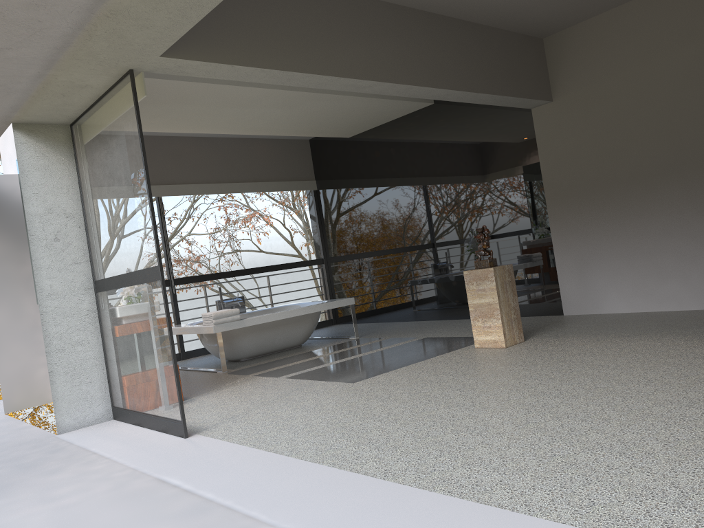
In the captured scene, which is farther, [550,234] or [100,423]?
[550,234]

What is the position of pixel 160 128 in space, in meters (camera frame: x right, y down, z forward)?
(-2.20, -1.48, 7.01)

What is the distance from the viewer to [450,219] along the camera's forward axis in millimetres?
7782

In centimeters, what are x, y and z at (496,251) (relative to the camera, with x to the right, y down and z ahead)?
(173, -8, 730)

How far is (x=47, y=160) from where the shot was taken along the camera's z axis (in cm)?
461

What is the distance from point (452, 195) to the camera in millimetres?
7724

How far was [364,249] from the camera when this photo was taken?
9.08 m

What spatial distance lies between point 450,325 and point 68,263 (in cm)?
440

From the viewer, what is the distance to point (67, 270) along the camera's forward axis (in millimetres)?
4616

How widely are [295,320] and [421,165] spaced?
265cm

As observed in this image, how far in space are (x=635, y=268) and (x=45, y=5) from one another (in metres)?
5.50

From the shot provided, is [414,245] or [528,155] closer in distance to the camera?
[528,155]

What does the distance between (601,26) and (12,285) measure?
6368 millimetres

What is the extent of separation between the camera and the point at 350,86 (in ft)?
16.0

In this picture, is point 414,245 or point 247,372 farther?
point 414,245

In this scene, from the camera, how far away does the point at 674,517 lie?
1.84 metres

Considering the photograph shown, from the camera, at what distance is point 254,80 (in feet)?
14.3

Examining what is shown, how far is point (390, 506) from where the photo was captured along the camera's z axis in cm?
225

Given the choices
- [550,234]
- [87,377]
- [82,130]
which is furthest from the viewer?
[550,234]

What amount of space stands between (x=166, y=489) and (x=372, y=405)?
1451 mm

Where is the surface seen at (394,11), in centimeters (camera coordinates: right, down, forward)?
(35, -205, 506)

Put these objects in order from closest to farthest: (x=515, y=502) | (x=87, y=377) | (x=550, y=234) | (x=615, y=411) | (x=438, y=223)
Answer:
(x=515, y=502) < (x=615, y=411) < (x=87, y=377) < (x=550, y=234) < (x=438, y=223)

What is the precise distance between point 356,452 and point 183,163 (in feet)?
20.5
